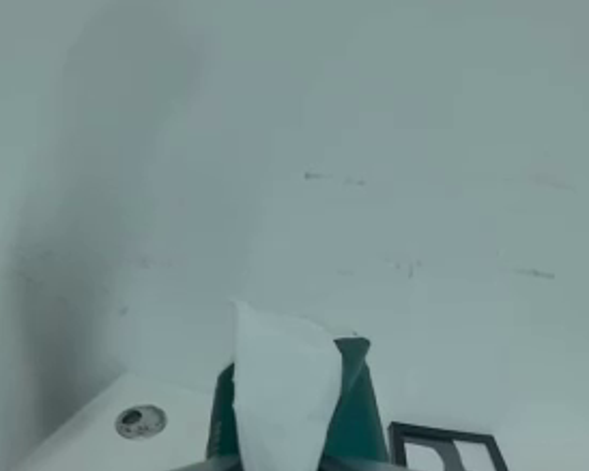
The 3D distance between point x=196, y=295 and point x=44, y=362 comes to 35.9 cm.
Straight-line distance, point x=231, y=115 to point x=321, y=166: 12.0 cm.
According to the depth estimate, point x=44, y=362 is 46.4 cm from the camera.
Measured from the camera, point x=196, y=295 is 40.1 cm away.
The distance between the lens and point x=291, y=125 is 35.9 cm.
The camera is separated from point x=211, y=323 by 40.0 cm.
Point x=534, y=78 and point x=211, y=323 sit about 47.6 cm from each other.
